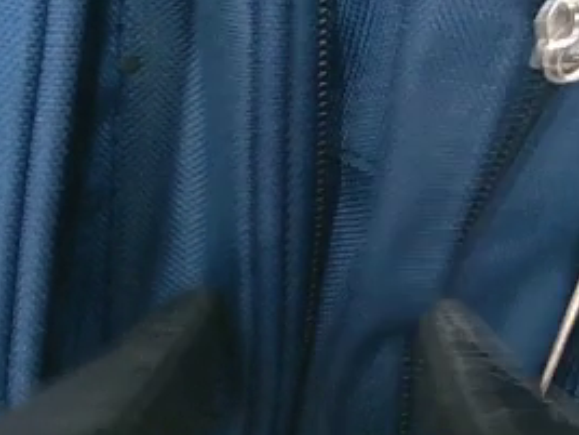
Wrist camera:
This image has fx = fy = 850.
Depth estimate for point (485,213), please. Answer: 0.137 meters
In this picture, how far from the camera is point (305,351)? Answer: 0.134 meters
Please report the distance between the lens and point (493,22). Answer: 0.123 meters
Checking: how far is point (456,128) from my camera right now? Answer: 0.128 meters
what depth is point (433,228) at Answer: 0.133 meters
